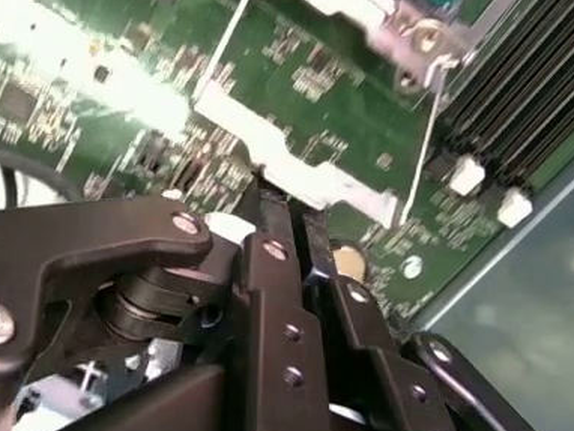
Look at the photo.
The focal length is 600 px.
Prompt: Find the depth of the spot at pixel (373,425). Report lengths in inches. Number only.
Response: 3.6

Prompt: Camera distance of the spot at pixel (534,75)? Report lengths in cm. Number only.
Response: 19.1

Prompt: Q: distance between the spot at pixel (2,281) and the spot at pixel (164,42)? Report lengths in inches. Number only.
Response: 4.9

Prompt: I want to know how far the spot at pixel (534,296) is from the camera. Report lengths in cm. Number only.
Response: 19.4

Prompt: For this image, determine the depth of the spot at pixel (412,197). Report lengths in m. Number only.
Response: 0.210

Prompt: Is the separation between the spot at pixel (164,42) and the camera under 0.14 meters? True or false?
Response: False

